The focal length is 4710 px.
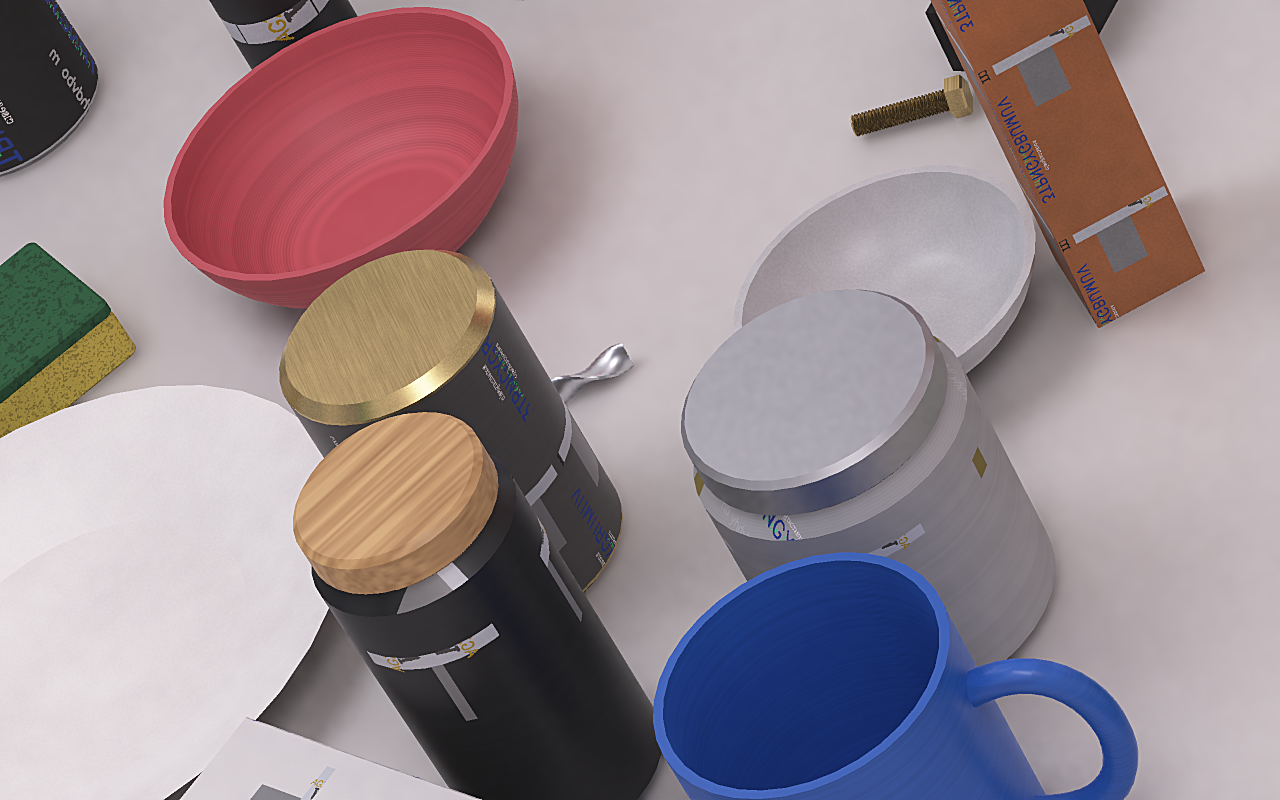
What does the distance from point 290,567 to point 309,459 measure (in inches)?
1.63

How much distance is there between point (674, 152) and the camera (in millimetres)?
1651

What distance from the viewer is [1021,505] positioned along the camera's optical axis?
1404mm

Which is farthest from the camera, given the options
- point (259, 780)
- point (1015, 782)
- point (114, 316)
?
point (114, 316)

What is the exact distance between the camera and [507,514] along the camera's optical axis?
1366mm

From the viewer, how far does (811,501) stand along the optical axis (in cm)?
135.4

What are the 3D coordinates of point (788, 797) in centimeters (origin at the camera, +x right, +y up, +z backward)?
(4.0, -10.7, -127.2)

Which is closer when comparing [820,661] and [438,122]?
[820,661]

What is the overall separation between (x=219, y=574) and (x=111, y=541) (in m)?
0.055

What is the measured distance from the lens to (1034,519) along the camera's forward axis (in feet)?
4.644

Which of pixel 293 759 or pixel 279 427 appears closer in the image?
pixel 293 759

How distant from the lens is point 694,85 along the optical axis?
1673 millimetres

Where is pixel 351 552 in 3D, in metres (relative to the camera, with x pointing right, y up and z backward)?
(-0.083, -0.044, -1.352)

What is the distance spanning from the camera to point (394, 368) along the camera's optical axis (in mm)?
1448

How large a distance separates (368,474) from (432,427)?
0.076ft

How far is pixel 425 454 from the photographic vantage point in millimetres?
1370

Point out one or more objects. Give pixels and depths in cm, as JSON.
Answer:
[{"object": "bolt", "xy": [917, 108], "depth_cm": 160.0}]

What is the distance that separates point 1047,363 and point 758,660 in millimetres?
197
